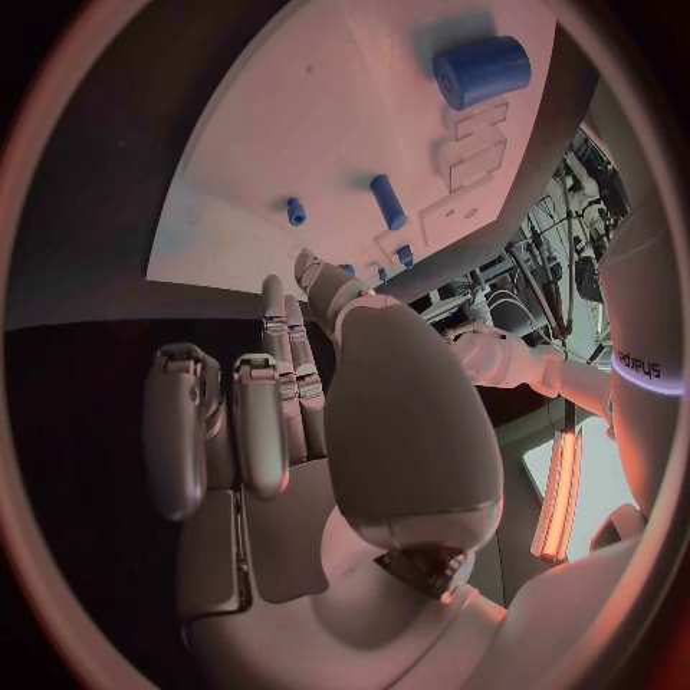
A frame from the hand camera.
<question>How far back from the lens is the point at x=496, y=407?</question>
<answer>It's 2216mm away.</answer>
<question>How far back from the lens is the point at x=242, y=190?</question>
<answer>It's 112mm away.</answer>
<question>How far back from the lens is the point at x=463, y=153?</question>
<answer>It's 122mm away.</answer>
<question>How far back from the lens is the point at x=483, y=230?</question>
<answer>It's 330mm away.</answer>
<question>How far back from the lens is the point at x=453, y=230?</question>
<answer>It's 282mm away.</answer>
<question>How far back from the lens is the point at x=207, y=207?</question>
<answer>It's 119mm away.</answer>
